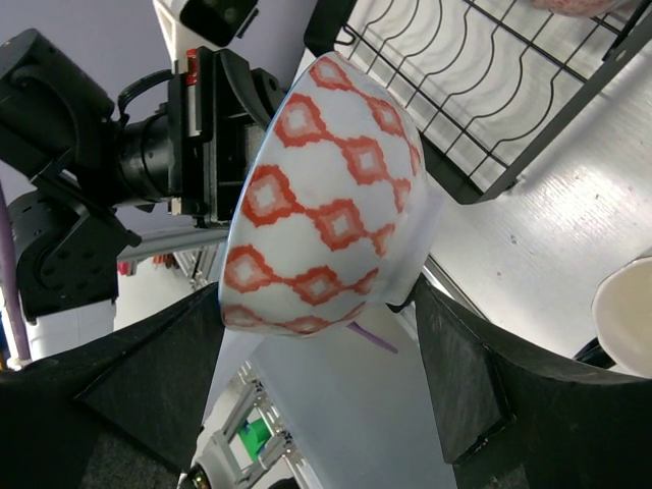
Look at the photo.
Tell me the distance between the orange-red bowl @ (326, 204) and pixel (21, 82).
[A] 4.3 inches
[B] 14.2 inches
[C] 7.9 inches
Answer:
C
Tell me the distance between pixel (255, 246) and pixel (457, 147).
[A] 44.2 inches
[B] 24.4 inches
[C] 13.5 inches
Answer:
C
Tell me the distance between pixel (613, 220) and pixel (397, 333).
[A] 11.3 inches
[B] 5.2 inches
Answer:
A
